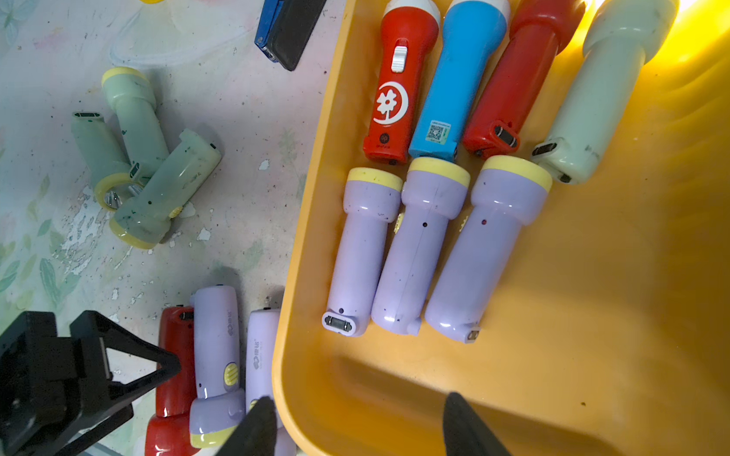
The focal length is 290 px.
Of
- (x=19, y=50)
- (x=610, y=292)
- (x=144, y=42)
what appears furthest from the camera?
(x=19, y=50)

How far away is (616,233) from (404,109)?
0.583 feet

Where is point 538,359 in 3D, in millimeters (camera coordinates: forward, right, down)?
(218, 127, 91)

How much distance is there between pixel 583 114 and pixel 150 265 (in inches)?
16.40

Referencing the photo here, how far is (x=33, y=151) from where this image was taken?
0.393 m

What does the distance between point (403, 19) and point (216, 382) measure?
31.6 centimetres

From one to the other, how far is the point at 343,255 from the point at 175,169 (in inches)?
7.70

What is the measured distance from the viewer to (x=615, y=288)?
21.4 cm

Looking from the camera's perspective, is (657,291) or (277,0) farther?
(277,0)

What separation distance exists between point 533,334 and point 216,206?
31.3cm

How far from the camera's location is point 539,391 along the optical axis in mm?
215

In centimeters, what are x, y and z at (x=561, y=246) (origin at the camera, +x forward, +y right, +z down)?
(22.8, 14.8, 1.3)

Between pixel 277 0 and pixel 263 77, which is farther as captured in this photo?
pixel 263 77

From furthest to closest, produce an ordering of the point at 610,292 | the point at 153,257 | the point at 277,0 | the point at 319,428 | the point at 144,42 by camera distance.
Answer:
the point at 144,42 > the point at 153,257 > the point at 277,0 > the point at 610,292 > the point at 319,428

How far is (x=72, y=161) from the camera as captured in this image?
371 mm

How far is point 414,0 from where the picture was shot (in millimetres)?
235

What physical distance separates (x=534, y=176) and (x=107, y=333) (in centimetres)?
29.0

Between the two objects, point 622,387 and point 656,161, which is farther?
point 656,161

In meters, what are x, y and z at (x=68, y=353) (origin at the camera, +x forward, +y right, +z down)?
(0.155, -0.168, 0.066)

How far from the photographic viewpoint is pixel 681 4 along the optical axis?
21.2 centimetres

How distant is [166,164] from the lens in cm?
28.6

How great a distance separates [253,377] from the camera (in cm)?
22.7

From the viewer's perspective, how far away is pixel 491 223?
0.659ft
